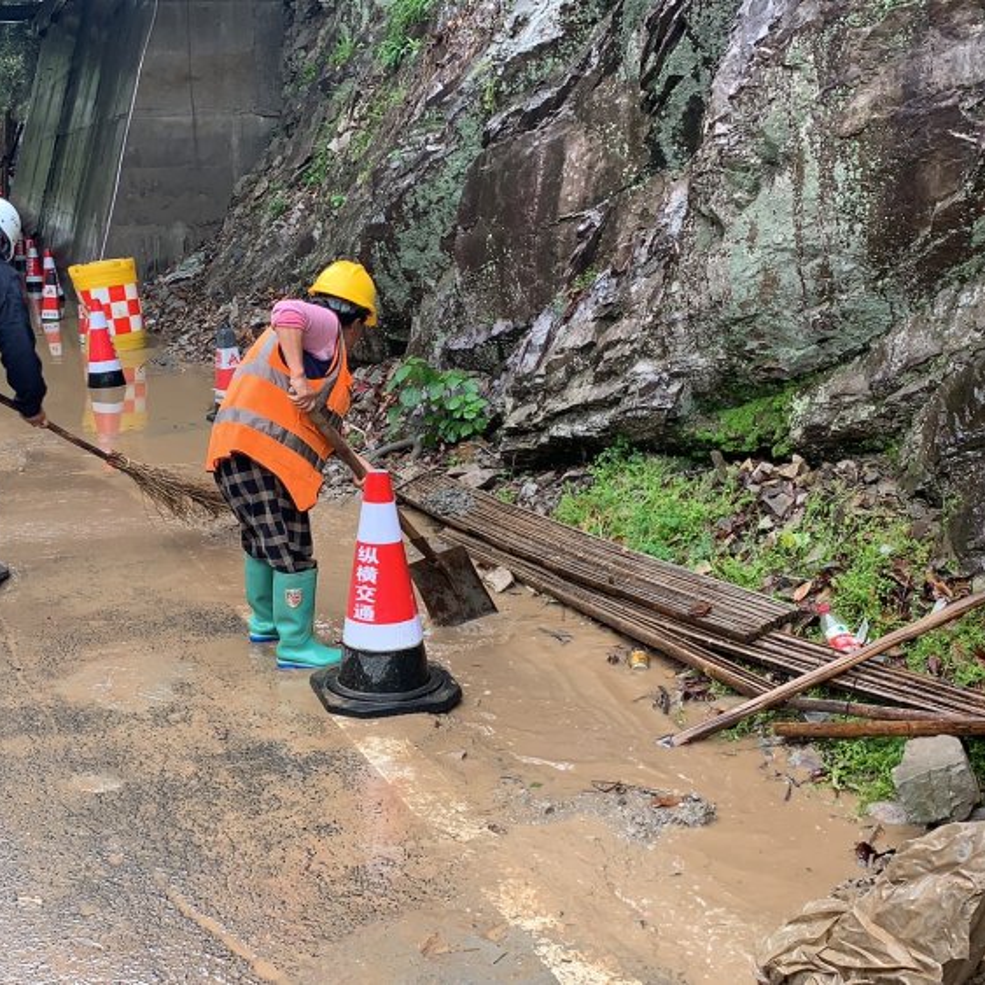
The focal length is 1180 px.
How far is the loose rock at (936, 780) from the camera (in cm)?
330.9
